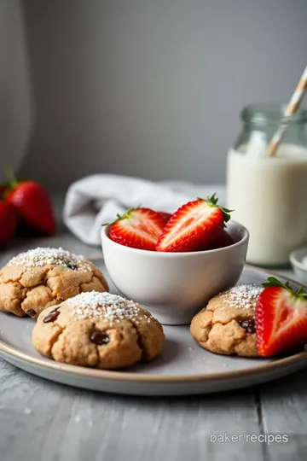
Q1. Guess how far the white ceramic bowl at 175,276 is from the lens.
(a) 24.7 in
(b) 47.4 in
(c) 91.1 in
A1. (a) 24.7 in

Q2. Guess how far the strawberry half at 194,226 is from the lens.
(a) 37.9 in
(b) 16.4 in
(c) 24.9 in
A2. (c) 24.9 in

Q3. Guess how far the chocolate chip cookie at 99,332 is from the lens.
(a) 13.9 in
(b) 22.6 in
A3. (b) 22.6 in

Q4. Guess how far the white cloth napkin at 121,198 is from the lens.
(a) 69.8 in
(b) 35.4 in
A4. (b) 35.4 in

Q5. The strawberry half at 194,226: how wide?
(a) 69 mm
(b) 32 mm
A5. (b) 32 mm

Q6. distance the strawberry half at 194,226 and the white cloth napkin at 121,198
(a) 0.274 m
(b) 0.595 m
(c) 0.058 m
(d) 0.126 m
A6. (a) 0.274 m

